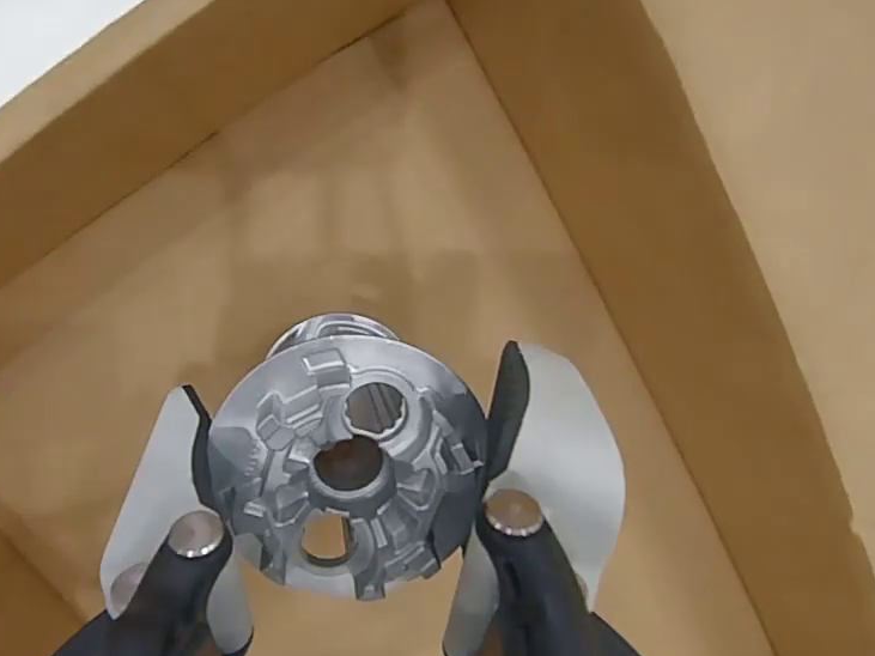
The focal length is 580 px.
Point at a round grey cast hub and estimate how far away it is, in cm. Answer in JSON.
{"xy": [348, 486], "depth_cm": 11.2}
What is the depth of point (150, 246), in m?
0.164
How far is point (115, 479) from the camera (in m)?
0.182
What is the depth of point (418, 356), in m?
0.111
